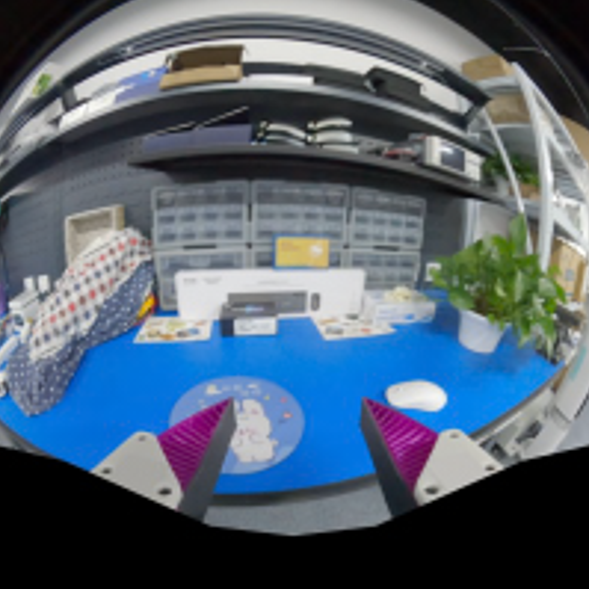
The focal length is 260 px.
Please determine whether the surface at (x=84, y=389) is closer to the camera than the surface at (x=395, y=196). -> Yep.
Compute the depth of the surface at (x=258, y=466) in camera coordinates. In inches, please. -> 11.2 inches.
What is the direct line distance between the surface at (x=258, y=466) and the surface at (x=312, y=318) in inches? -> 19.4 inches.
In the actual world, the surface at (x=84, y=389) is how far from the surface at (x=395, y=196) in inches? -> 38.3 inches.
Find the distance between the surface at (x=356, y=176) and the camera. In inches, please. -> 32.8 inches.
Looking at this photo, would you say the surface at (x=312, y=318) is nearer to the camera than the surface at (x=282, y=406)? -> Nope.
